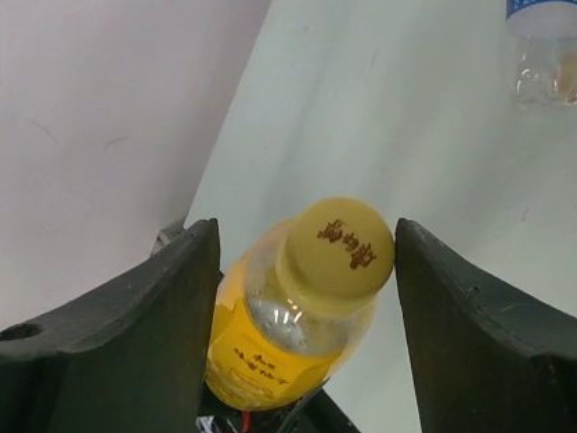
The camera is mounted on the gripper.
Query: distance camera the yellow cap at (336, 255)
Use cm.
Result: 13.9 centimeters
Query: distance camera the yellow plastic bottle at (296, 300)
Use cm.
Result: 14.4 centimeters
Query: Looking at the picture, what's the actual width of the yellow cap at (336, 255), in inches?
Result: 1.3 inches
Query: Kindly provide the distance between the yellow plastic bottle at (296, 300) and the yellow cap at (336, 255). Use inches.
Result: 0.7 inches
